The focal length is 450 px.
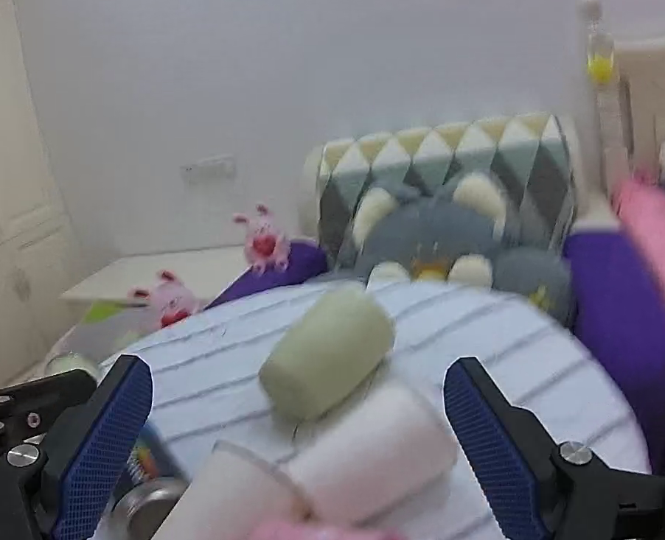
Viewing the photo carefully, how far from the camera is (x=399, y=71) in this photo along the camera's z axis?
1.154m

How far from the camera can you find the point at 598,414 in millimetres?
273

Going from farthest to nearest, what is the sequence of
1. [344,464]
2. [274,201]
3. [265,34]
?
[274,201], [265,34], [344,464]

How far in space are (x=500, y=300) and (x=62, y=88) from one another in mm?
1965

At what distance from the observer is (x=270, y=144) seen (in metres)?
1.398

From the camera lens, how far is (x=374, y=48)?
3.762 ft

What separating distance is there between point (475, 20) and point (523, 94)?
231mm

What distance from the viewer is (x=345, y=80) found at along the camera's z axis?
4.002ft

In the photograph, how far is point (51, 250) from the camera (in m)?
1.855

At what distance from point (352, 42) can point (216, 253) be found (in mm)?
898

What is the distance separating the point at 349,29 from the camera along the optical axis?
114.6cm

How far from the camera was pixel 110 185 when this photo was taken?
174.0 cm

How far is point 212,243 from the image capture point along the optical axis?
1673 mm

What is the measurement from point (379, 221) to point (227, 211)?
2.381ft

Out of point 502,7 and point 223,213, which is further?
point 223,213

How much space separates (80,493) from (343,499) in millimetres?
185

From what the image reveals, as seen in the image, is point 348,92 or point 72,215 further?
point 72,215

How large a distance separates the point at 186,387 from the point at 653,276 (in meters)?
0.761

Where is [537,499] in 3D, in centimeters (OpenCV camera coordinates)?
(3.8, 4.2, 7.0)

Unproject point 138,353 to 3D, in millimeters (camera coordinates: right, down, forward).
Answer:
(-232, 103, 508)

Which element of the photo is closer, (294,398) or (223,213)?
(294,398)

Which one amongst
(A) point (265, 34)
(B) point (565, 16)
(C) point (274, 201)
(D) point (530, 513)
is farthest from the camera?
(C) point (274, 201)

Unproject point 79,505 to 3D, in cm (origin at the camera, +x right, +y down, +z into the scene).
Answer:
(-4.7, 4.6, 6.9)
